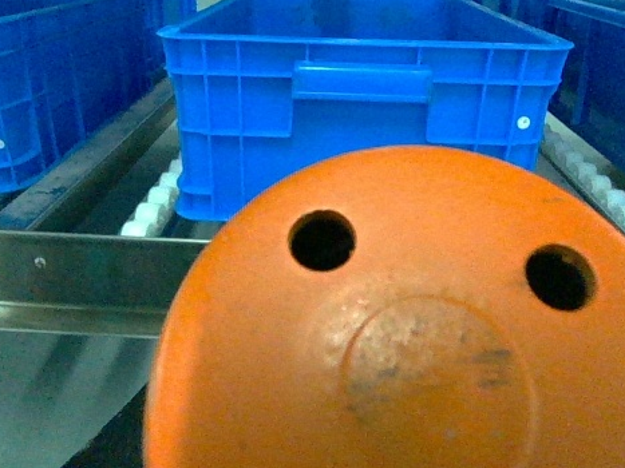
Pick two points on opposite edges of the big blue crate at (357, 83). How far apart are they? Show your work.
Actual size ≈ 30.4 cm
Endpoints: (178, 113), (568, 48)
Size in pixels = √((568 − 178)² + (113 − 48)²) = 395 px
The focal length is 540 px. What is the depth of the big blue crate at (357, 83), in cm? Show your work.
Depth = focal length × actual size ÷ size in pixels = 540 × 30.4 ÷ 395 = 41.6 cm
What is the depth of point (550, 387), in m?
0.06
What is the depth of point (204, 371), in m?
0.07
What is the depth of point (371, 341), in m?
0.07
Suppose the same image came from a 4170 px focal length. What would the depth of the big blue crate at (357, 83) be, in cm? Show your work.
Depth = focal length × actual size ÷ size in pixels = 4170 × 30.4 ÷ 395 = 320.9 cm
